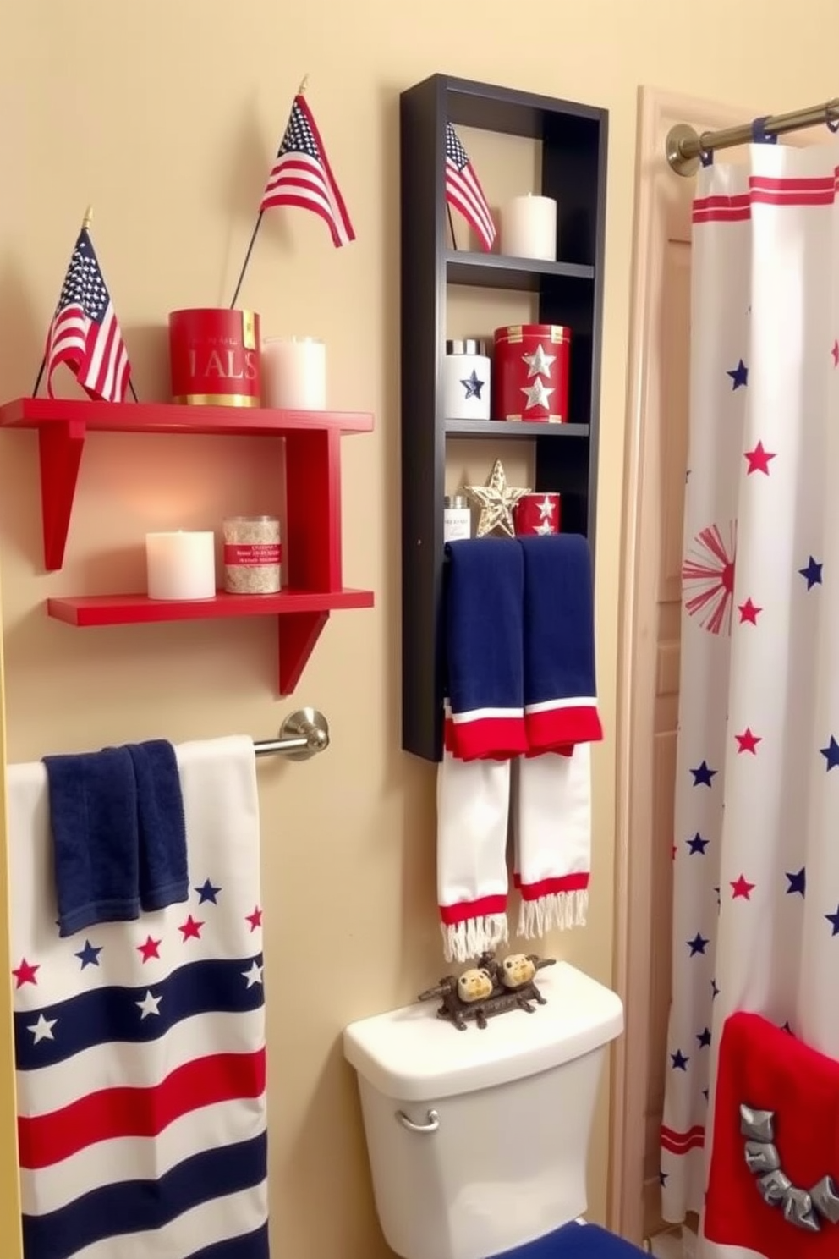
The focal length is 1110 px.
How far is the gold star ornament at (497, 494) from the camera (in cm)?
153.8
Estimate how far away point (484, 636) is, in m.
1.462
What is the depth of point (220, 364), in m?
1.237
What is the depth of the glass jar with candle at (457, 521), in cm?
147.1
